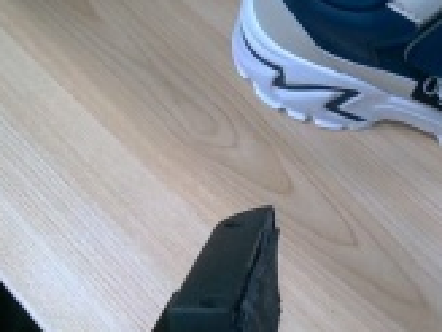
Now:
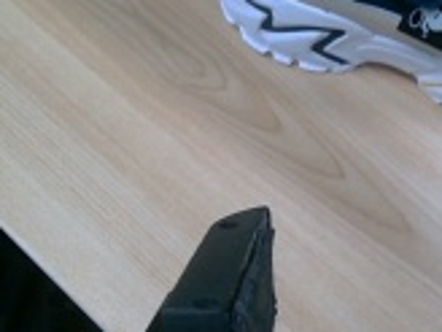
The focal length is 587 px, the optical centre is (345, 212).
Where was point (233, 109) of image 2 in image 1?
[244, 169]
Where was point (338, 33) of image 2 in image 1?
[352, 93]
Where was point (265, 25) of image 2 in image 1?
[277, 82]
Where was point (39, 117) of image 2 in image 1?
[51, 176]
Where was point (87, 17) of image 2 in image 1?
[102, 70]
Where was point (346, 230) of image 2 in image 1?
[357, 304]
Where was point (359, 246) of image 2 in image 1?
[371, 322]
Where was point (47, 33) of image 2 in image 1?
[62, 87]
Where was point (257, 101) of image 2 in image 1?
[269, 160]
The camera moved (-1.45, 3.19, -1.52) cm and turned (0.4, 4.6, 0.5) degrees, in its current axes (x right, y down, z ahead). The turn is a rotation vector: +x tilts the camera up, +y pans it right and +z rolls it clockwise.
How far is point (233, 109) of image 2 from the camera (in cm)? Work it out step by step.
Match in image 1: (244, 169)
Lens distortion: small
Without the rotation = (244, 169) rotated by (-0.4, -4.6, -0.5) degrees = (194, 174)
Disparity in y = 174 - 109 = 65 px
Pixels from centre = 174 - 212 = -38 px
Depth = (focal length · move down - pixels from centre · move ahead) / disparity = (587 · 3.19 - (-38) · (-1.52)) / 65 = (1872.53 - 57.76) / 65 = 1814.77 / 65 = 27.9 cm
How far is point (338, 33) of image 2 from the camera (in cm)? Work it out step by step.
Match in image 1: (352, 93)
Lens distortion: small
Without the rotation = (352, 93) rotated by (-0.4, -4.6, -0.5) degrees = (304, 97)
Disparity in y = 97 - 33 = 64 px
Pixels from centre = 97 - 212 = -115 px
Depth = (focal length · move down - pixels from centre · move ahead) / disparity = (587 · 3.19 - (-115) · (-1.52)) / 64 = (1872.53 - 174.8) / 64 = 1697.73 / 64 = 26.5 cm
